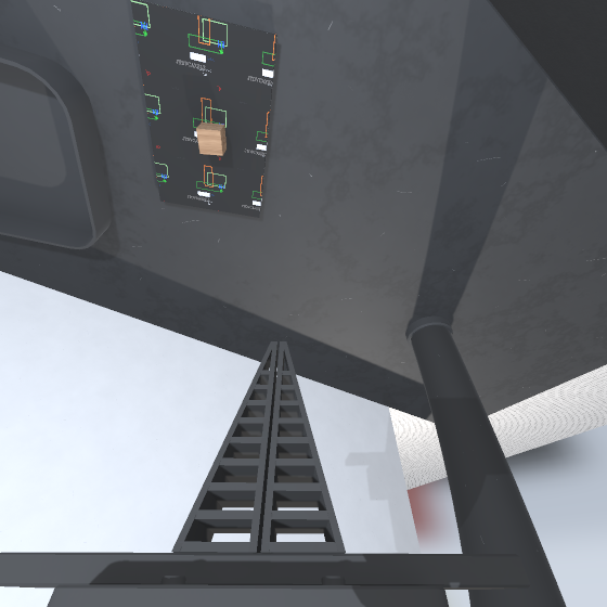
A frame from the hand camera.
**How far off is the book near (210, 90) from whoever took this picture?**
0.331 m

**How far off is the block near (211, 139) from whoever took this picture?**
0.340 m

**How far off is the spot at pixel (112, 332) from whoever took this picture?**
0.821 m

